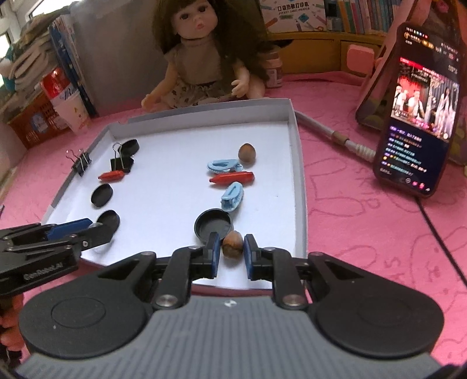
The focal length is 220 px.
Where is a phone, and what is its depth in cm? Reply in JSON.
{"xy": [412, 152], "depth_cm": 15.3}
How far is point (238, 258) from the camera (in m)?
0.167
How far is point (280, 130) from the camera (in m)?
0.266
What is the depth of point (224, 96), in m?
0.327
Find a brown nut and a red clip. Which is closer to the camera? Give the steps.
Brown nut: pixel (247, 153), depth ≈ 23.1 cm
Red clip: pixel (117, 175), depth ≈ 26.1 cm
Comparison: 23.1 < 26.1
Closer to the camera: brown nut
